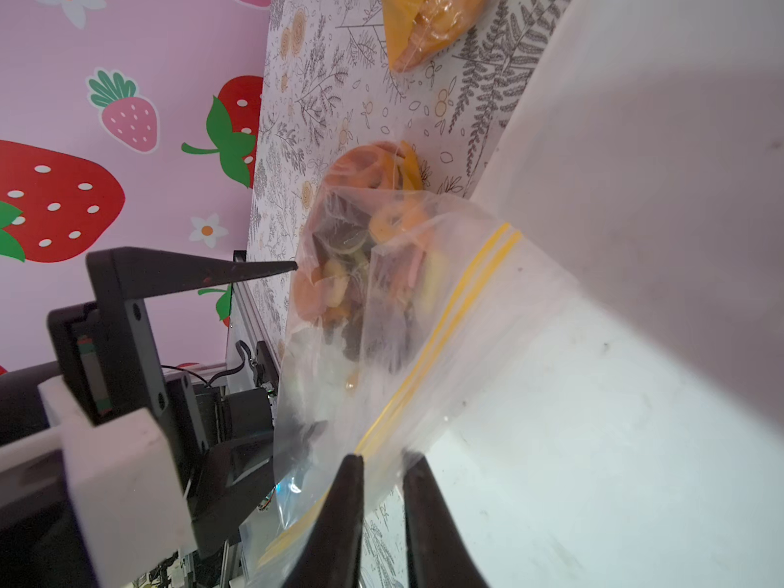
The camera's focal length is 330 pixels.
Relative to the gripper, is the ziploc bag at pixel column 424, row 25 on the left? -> no
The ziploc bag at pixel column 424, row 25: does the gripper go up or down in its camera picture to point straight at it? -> up
